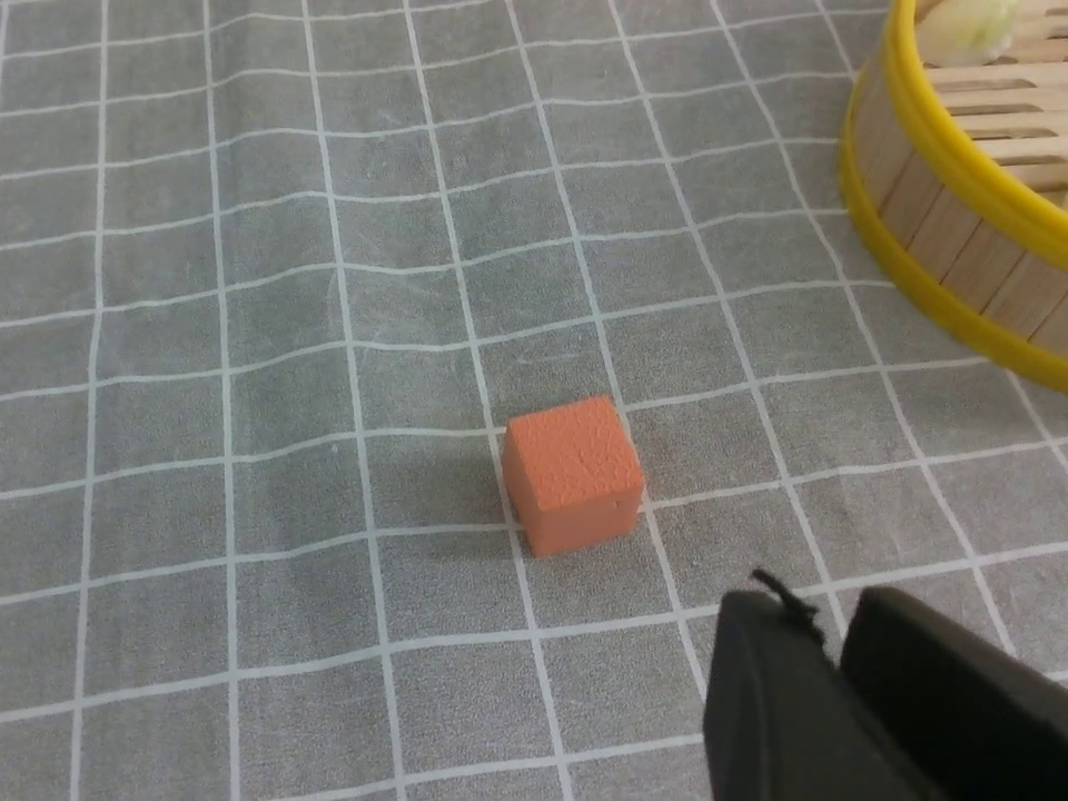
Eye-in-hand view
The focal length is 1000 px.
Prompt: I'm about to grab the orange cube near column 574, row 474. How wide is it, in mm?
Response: about 44mm

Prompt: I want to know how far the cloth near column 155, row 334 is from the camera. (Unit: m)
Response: about 0.39m

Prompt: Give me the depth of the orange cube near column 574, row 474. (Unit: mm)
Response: about 314mm

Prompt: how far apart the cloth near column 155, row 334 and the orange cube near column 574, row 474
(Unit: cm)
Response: about 17cm

